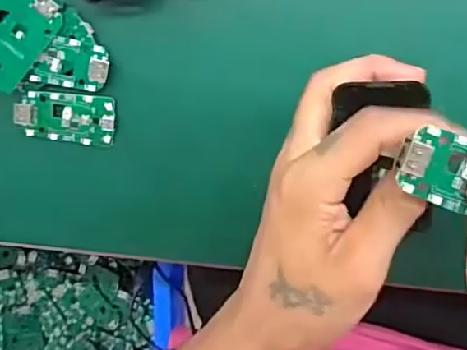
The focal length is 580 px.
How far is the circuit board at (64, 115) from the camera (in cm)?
36.6
